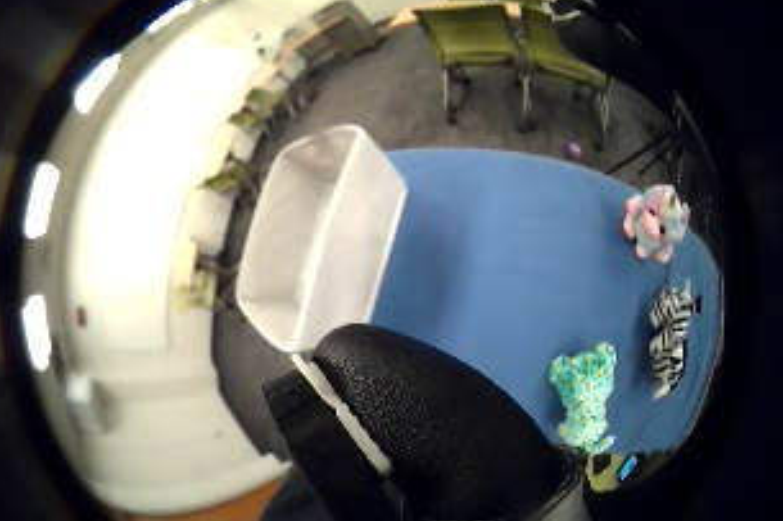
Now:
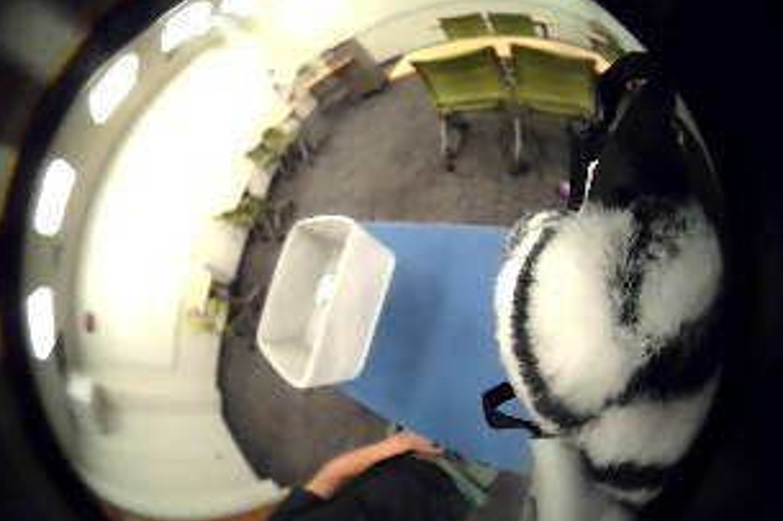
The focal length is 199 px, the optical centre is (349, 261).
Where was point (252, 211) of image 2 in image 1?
[237, 176]
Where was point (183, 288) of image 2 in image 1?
[170, 263]
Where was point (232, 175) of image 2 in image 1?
[214, 140]
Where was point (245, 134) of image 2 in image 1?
[228, 97]
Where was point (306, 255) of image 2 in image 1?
[294, 190]
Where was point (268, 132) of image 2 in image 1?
[252, 92]
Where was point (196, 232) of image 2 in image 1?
[179, 202]
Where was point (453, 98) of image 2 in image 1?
[458, 49]
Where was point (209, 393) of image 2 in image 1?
[204, 371]
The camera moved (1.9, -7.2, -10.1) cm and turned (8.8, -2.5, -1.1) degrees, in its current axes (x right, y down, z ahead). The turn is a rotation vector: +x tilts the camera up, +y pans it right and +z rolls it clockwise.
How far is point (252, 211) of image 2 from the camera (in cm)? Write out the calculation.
Match in image 1: (237, 176)
Lens distortion: too large to triangulate
Depth by eye ≈ 219.9 cm
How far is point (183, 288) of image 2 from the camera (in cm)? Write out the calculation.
Match in image 1: (170, 263)
Lens distortion: too large to triangulate
Depth by eye ≈ 203.5 cm
